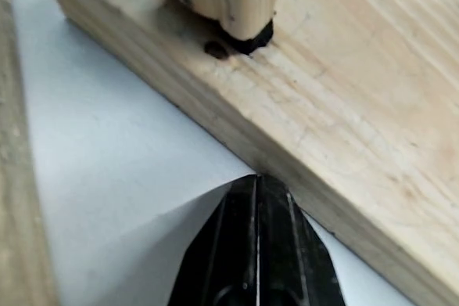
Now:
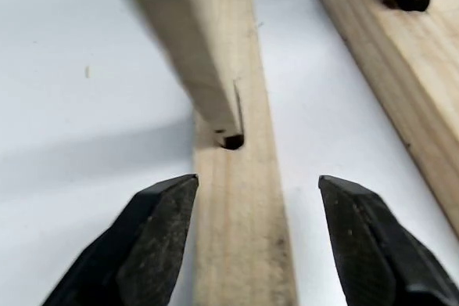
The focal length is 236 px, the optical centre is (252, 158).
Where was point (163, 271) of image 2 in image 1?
on the gripper
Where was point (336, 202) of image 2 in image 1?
on the gripper
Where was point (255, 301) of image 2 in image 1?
out of view
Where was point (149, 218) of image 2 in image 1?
on the gripper
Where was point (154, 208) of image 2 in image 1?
on the gripper
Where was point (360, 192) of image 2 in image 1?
on the gripper
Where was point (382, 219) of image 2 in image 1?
on the gripper
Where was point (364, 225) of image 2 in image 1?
on the gripper
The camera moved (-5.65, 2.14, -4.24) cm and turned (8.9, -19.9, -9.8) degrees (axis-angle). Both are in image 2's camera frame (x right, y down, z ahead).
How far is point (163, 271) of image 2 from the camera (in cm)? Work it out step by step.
Match in image 1: it moves with the camera, so can't triangulate
Depth by eye ≈ 6.8 cm
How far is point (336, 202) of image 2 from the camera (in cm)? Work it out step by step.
Match in image 1: it moves with the camera, so can't triangulate
Depth by eye ≈ 7.8 cm
